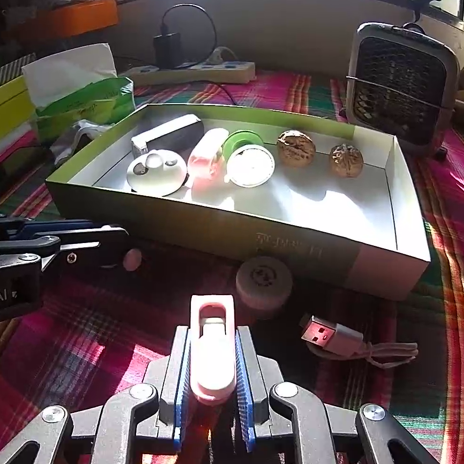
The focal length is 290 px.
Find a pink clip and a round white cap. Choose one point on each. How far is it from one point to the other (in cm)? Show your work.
Pink clip: pixel (211, 361), depth ≈ 10.3 cm
Round white cap: pixel (263, 277), depth ≈ 13.3 cm
Offset in the image plane ≈ 3.9 cm
Depth offset = 13.3 - 10.3 = 3.0 cm
Distance = √(offset in the image plane² + depth offset²) = √(3.9² + 3.0²) = 4.9 cm
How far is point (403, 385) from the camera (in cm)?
10.6
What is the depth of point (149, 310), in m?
0.149
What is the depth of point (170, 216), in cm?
15.4
